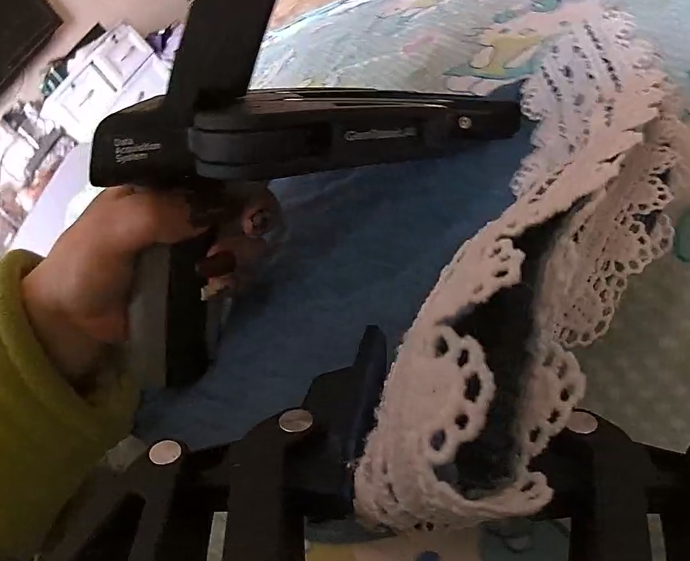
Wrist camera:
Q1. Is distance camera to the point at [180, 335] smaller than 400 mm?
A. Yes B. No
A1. A

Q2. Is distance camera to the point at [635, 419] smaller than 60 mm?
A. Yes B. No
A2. B

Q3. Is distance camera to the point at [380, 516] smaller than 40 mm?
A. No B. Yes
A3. A

